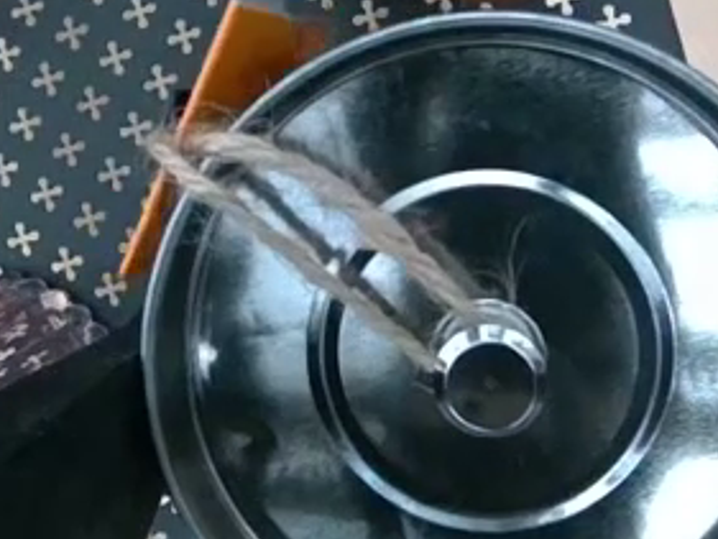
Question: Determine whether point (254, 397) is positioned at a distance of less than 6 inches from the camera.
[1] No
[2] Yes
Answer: [2] Yes

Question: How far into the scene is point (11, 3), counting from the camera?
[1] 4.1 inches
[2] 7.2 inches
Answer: [2] 7.2 inches

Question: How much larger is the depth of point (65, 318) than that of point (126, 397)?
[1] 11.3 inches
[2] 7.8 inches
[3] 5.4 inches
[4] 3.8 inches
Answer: [4] 3.8 inches

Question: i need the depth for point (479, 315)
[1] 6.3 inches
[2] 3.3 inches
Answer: [2] 3.3 inches

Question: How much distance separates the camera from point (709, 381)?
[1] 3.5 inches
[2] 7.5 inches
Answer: [1] 3.5 inches

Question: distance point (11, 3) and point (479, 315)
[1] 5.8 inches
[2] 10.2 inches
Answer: [1] 5.8 inches

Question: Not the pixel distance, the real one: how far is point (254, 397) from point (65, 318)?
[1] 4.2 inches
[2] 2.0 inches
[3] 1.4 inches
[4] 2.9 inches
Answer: [1] 4.2 inches

